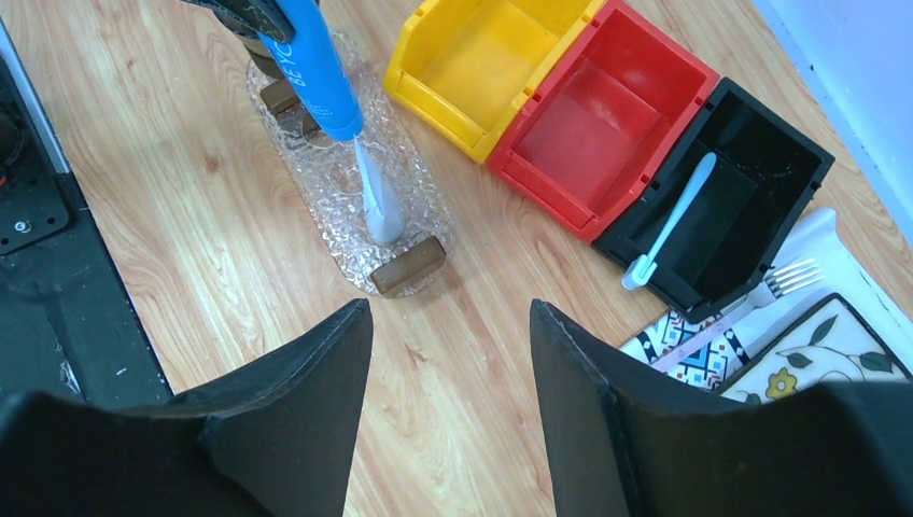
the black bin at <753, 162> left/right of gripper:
right
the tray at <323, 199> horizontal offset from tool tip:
left by 11.5cm
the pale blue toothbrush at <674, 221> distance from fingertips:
34.3cm
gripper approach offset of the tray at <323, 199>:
23.4cm
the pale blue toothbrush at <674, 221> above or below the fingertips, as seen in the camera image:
above
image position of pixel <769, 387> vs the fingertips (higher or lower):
lower
